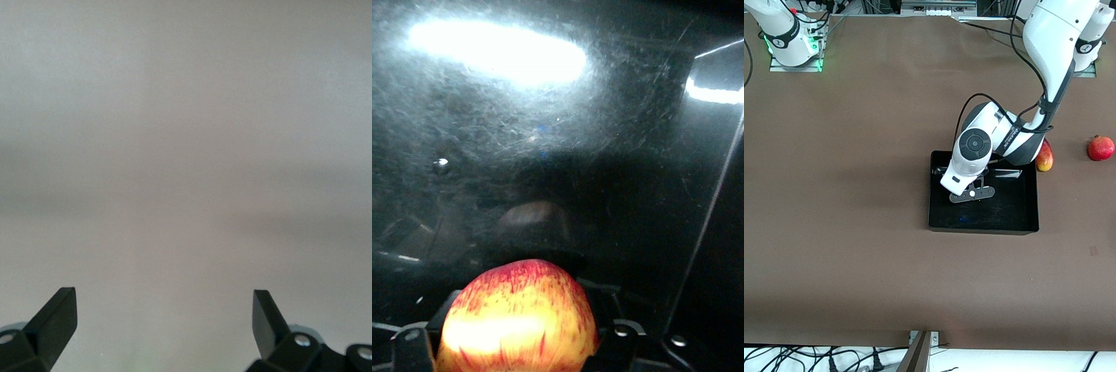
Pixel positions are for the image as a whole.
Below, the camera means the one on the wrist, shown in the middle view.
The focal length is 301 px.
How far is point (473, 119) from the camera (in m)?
0.16
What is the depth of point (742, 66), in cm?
14.6
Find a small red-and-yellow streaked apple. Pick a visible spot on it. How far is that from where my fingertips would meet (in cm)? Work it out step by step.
Where the fingertips would meet: at (526, 302), depth ≈ 16.4 cm
Small red-and-yellow streaked apple: at (518, 317), depth ≈ 10.5 cm
Forward = object depth - fingertip depth = 10.5 - 16.4 = -5.9 cm
Right of the fingertips ≈ 0.1 cm
Down from the fingertips ≈ -1.7 cm
Straight-line distance = sqrt(forward^2 + right^2 + down^2) = sqrt((-5.9)^2 + 0.1^2 + (-1.7)^2) = 6.1 cm
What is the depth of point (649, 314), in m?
0.18
